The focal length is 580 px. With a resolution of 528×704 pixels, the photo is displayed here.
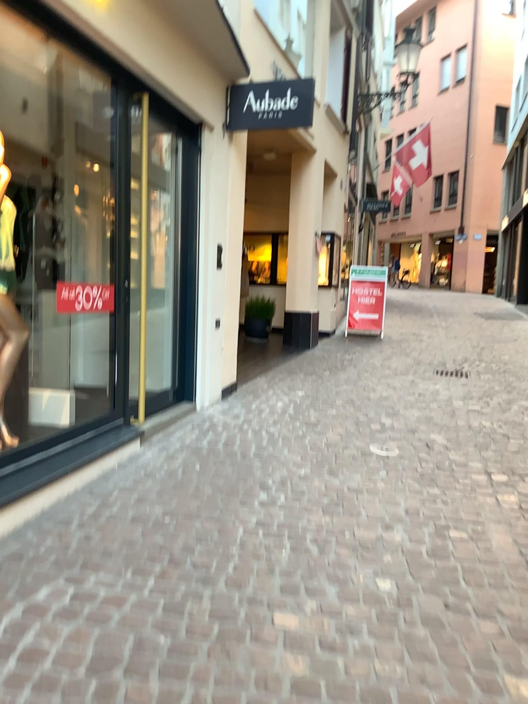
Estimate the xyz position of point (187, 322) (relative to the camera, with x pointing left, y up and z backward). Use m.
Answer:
(0.62, 0.18, -4.76)

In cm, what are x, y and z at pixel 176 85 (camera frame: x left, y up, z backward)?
(58, 173, -389)

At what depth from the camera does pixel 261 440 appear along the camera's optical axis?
4.06 meters

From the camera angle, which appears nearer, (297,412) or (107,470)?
(107,470)

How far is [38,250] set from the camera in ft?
11.1

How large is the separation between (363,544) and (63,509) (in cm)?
143

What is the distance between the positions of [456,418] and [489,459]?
35.8 inches

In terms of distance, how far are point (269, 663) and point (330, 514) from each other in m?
1.14

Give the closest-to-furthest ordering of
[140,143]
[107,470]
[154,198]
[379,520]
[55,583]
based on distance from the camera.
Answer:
[55,583]
[379,520]
[107,470]
[140,143]
[154,198]

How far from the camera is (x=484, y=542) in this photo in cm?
276

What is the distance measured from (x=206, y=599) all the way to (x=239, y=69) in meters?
4.05

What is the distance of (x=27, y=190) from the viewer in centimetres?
335

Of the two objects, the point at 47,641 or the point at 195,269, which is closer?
the point at 47,641

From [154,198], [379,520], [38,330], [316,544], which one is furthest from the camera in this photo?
[154,198]

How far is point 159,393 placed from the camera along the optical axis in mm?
4523

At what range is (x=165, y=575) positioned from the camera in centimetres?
230

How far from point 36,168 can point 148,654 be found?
2.73 metres

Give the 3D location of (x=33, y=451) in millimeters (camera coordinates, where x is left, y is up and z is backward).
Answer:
(1149, -533, -2904)

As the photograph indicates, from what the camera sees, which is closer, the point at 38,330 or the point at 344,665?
the point at 344,665

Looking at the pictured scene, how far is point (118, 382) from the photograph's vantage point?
3799mm

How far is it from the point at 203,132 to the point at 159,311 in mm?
1555

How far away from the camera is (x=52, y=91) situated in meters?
3.57

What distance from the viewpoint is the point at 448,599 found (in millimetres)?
2266
